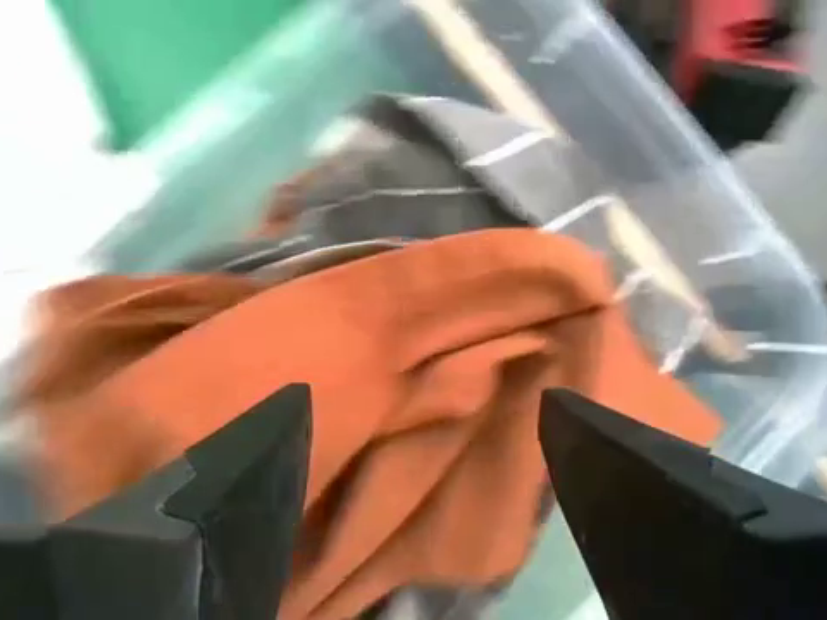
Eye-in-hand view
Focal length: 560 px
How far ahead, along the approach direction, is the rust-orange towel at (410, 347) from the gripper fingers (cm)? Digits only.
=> 6.6
